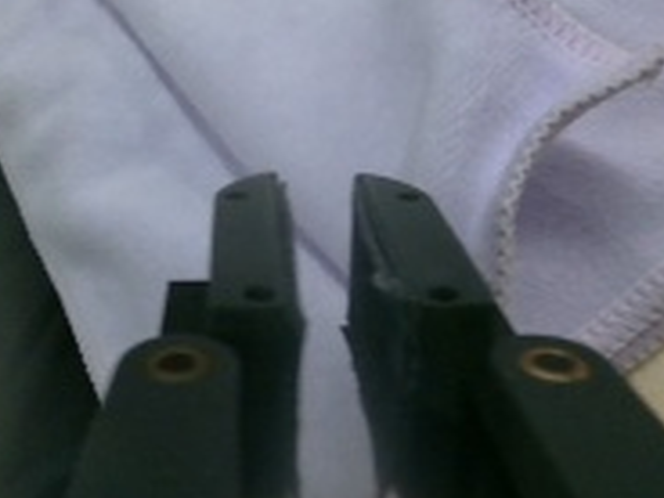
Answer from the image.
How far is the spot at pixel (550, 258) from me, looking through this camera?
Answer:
0.158 m
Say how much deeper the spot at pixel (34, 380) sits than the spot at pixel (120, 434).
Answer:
0.187 m
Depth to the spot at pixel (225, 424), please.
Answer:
0.063 m
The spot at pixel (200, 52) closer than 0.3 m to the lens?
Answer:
yes
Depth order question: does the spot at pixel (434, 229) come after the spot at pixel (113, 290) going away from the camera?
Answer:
no
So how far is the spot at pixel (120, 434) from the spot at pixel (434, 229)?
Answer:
0.046 m
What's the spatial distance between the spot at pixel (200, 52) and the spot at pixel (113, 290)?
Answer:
0.065 m
